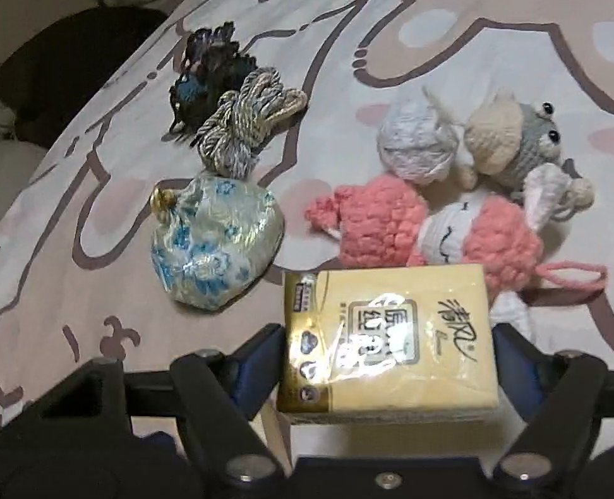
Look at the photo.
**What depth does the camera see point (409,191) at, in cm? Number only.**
24.3

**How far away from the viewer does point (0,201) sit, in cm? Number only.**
83.4

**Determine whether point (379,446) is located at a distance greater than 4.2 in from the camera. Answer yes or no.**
Yes

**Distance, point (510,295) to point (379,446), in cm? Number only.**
9.3

